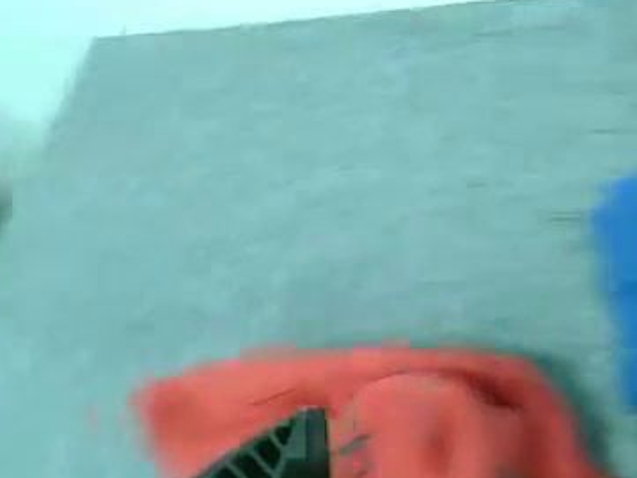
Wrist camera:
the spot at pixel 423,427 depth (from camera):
28 cm
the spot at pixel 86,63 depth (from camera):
54 cm
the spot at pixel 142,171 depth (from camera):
47 cm
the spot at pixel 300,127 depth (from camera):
44 cm
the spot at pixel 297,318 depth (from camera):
38 cm
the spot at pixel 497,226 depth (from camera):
36 cm
